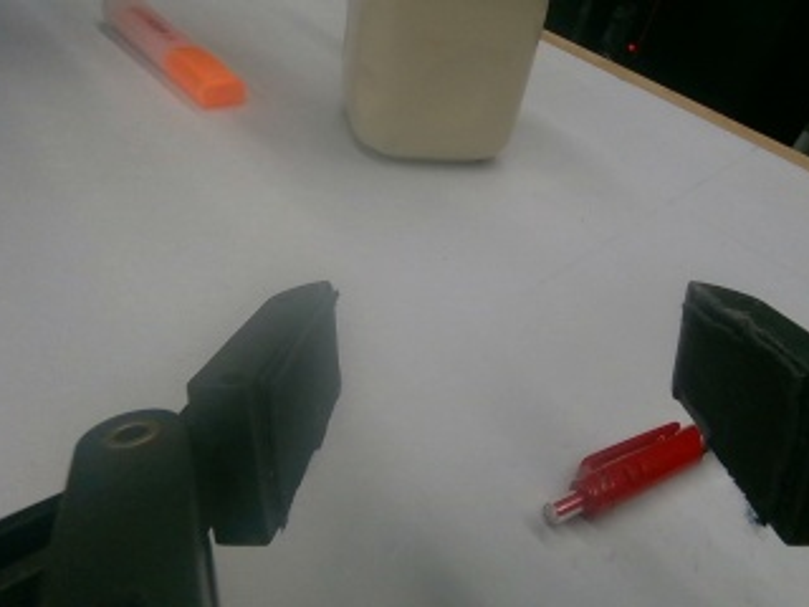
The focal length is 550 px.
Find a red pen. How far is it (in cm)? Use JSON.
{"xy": [623, 469], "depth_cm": 15.2}
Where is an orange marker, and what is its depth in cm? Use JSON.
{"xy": [190, 67], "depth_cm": 27.3}
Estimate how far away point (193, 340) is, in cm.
16.6
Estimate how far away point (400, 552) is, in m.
0.133
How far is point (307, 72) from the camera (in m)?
0.329
